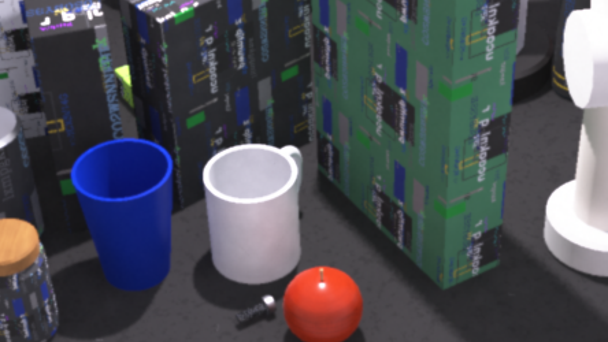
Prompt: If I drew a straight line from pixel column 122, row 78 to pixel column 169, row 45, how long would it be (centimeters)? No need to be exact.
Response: 24 cm

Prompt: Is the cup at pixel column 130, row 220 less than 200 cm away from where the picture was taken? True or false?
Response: true

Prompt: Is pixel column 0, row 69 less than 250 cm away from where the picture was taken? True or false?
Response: true

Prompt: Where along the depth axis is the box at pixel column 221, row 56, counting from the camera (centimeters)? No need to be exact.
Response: 108 cm

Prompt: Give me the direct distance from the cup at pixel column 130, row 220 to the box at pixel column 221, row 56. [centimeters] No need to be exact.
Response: 17 cm

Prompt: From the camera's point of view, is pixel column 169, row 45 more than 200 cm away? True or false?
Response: false

